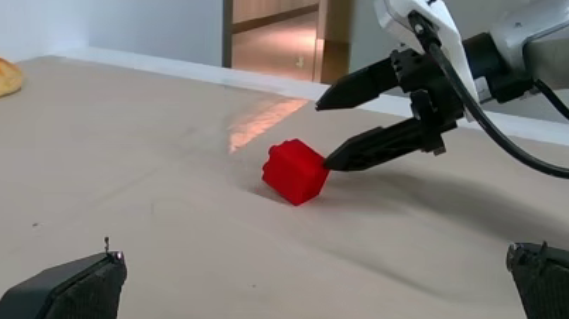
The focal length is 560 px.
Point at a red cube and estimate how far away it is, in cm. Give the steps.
Pixel: (297, 171)
Edge pixels: (269, 153), (320, 190)
Span in pixels = sqrt((320 - 269)**2 + (190 - 153)**2) = 63 px
Real span ~ 4.8 cm
Depth = focal length * real span / span in pixels = 560 * 4.8 / 63 = 42.7 cm
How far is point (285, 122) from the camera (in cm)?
59.9
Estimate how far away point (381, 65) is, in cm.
41.0
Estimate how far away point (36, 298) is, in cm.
7.6
